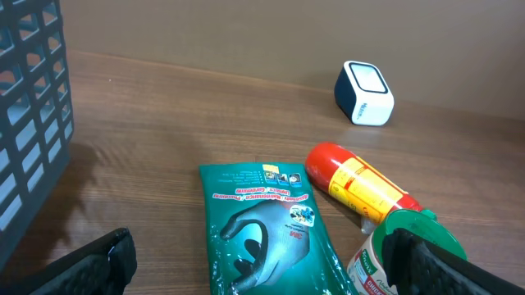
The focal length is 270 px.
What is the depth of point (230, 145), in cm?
39.8
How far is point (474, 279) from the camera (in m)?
0.061
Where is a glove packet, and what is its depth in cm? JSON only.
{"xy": [272, 257], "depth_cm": 24.5}
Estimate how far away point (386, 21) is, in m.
0.563
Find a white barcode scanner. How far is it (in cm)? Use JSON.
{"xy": [362, 91], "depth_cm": 51.1}
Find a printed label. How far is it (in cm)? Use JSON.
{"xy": [362, 188], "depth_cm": 29.6}
